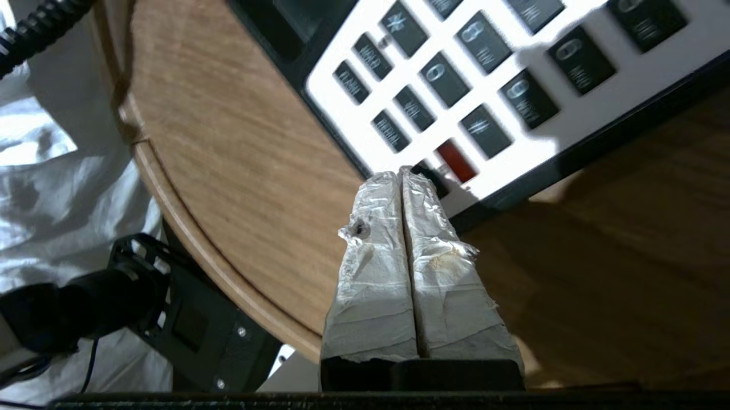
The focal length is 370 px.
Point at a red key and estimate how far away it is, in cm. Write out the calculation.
Position in the image: (454, 159)
Endpoints: (442, 144), (469, 179)
Span in the image = √((469 − 442)² + (179 − 144)²) = 44 px
True span ≈ 1.3 cm
Depth = focal length × true span ÷ span in the image = 370 × 1.3 ÷ 44 = 10.9 cm
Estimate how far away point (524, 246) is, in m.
0.15
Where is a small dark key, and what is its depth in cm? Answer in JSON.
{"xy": [425, 171], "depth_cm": 11.8}
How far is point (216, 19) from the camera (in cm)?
17.9
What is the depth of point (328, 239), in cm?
19.5
